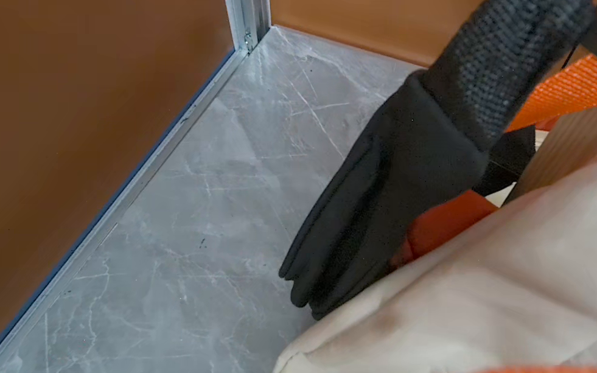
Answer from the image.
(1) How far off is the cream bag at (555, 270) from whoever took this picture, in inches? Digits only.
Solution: 4.3
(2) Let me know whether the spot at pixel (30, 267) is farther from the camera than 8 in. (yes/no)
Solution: Yes
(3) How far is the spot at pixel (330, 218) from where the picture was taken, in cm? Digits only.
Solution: 16.6
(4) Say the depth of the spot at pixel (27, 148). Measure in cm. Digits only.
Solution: 33.2
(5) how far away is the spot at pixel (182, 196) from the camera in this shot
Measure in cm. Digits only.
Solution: 38.2
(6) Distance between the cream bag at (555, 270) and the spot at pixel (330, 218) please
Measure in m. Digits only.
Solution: 0.083
